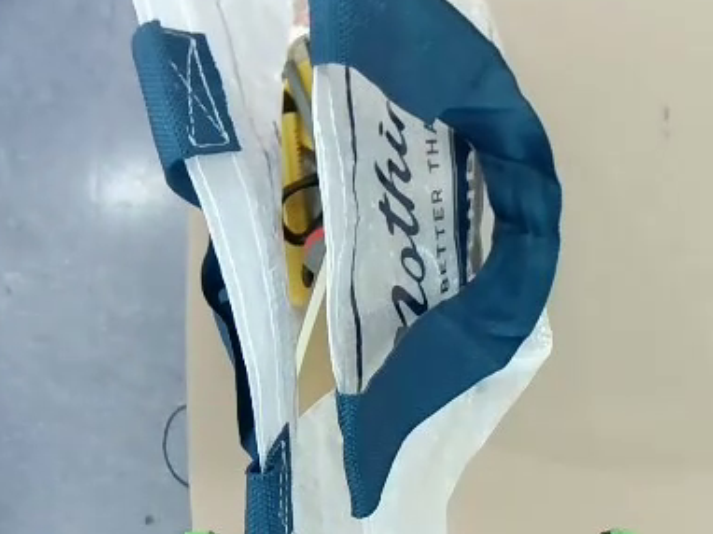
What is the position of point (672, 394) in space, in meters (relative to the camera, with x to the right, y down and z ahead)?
(0.224, 0.088, 0.437)

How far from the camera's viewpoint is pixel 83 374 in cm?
145.5

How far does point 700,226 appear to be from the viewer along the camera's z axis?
0.417 m

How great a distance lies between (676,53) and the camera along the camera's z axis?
40.3 centimetres

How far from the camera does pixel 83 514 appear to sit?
59.85 inches

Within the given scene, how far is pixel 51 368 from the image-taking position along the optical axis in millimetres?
1467

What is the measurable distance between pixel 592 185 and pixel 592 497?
22.8cm

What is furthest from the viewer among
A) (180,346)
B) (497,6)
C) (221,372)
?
(180,346)

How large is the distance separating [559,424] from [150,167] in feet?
3.665

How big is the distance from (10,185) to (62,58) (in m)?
0.310

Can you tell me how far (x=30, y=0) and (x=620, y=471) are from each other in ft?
4.925

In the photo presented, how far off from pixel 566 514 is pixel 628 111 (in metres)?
0.294

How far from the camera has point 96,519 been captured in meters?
1.517

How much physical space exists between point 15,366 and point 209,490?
1206 mm

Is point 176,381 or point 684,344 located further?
point 176,381

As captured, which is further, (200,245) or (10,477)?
(10,477)

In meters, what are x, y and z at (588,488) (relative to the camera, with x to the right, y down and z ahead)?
(0.170, 0.161, 0.456)

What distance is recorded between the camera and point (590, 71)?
1.358 ft

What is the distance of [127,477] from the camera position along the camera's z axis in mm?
1481

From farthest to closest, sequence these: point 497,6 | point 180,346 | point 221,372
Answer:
point 180,346 → point 221,372 → point 497,6

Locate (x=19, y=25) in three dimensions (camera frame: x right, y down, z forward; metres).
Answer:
(-0.772, -0.565, 1.356)

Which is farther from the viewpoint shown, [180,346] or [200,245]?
[180,346]

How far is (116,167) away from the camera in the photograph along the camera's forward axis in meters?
1.369
